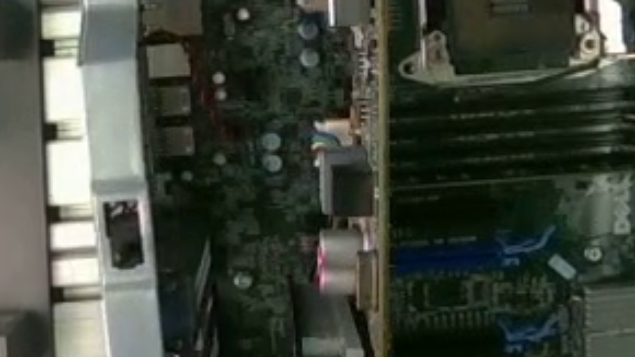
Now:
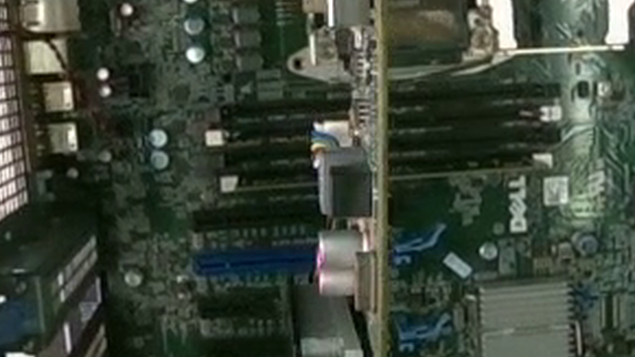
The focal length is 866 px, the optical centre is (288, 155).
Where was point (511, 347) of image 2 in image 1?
[614, 348]
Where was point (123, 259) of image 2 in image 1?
[233, 261]
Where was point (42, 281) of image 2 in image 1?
[190, 279]
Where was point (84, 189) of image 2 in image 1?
[195, 192]
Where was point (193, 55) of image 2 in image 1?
[306, 60]
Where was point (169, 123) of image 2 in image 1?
[281, 127]
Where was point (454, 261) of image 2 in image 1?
[558, 263]
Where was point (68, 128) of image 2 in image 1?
[185, 131]
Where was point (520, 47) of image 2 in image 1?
[627, 51]
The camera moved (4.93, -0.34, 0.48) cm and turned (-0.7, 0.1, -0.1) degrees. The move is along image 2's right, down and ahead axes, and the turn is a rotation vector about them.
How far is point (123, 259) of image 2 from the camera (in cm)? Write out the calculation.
Match in image 1: (233, 261)
Lens distortion: small
Corrected for the turn = (233, 261) rotated by (0.7, -0.1, 0.1) degrees = (231, 250)
Shift in x = 231 − 123 = 108 px
Pixels from centre = 231 − 288 = -57 px
Depth = (focal length × move right − pixels from centre × move ahead) ÷ shift = (866 × 4.93 − (-57) × 0.48) ÷ 108 = (4269.38 − (-27.36)) ÷ 108 = 4296.74 ÷ 108 = 39.8 cm
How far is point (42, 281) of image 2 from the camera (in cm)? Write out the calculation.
Match in image 1: (190, 279)
Lens distortion: small
Corrected for the turn = (190, 279) rotated by (0.7, -0.1, 0.1) degrees = (188, 268)
Shift in x = 188 − 42 = 146 px
Pixels from centre = 188 − 288 = -100 px
Depth = (focal length × move right − pixels from centre × move ahead) ÷ shift = (866 × 4.93 − (-100) × 0.48) ÷ 146 = (4269.38 − (-48)) ÷ 146 = 4317.38 ÷ 146 = 29.6 cm
